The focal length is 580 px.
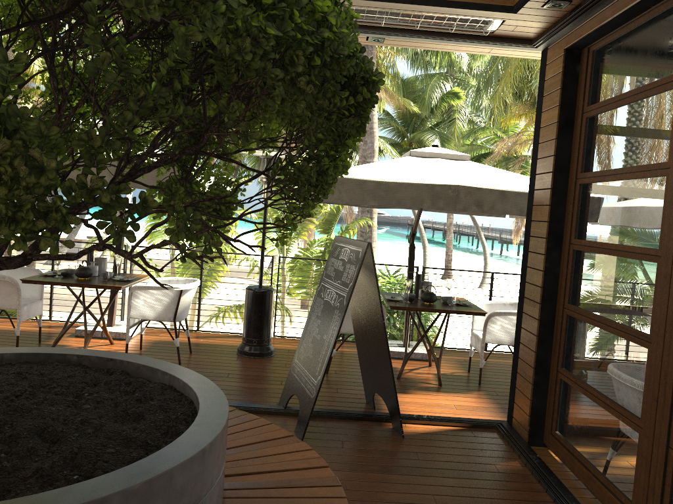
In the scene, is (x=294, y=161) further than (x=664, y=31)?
No

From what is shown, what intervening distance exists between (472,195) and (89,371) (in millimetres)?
3217

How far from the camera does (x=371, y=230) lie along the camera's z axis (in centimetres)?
1304

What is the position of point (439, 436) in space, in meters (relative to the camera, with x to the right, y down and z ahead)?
(0.75, 1.44, 4.27)

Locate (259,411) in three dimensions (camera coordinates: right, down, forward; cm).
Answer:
(-58, 131, 444)

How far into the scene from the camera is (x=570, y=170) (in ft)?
13.4

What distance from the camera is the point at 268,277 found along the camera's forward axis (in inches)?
493

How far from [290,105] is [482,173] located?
4.21 metres

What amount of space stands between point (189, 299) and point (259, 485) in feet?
12.1

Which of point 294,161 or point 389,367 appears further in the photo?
point 389,367

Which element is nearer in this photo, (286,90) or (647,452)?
(286,90)

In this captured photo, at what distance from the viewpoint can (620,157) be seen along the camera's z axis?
3474 mm

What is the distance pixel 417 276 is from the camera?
19.8 ft

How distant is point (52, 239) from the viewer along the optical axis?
1.03 m

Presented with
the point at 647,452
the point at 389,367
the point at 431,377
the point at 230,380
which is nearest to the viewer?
the point at 647,452

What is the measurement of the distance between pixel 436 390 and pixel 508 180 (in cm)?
203

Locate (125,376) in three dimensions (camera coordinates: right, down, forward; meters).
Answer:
(-0.93, 0.60, 2.56)

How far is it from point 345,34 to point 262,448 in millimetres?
1895

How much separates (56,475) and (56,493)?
0.19m

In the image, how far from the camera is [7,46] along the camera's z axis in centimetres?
242

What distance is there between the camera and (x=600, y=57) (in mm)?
3827

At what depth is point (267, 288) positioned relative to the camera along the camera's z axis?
6.12 metres

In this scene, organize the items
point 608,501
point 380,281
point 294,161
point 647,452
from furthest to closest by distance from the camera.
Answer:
point 380,281 > point 608,501 > point 647,452 > point 294,161
